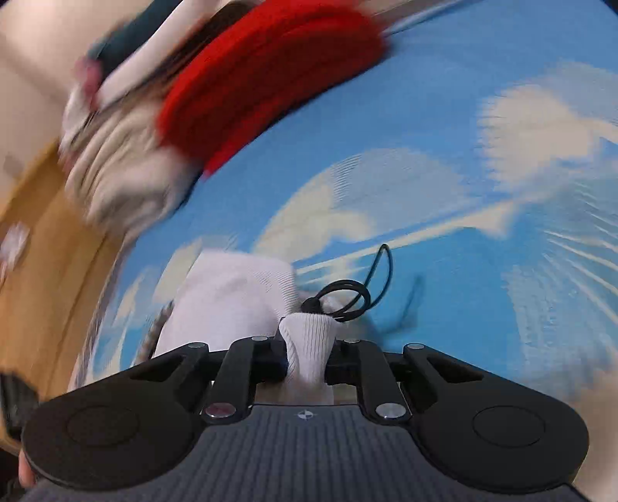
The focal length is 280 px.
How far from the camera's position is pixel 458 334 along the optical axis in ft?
0.60

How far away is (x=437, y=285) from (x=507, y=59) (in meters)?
0.38

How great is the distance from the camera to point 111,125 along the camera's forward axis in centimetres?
70.1

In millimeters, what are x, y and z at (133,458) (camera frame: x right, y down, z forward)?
(-31, 37, 37)

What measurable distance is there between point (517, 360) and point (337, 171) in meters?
0.32

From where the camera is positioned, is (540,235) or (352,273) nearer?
(540,235)

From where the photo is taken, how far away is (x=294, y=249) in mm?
358

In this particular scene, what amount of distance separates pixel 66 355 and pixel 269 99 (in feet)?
3.71

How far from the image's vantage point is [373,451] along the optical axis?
4.4cm

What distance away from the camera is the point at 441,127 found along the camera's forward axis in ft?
0.98

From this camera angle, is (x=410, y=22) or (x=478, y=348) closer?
(x=478, y=348)

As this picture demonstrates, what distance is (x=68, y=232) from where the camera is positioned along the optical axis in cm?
90.3

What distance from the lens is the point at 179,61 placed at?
591 mm

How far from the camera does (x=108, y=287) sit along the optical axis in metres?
0.98

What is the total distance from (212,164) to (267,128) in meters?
0.20

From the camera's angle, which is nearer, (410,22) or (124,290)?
(410,22)

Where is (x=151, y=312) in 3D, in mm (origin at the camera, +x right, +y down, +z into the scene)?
(-335, 117, 566)
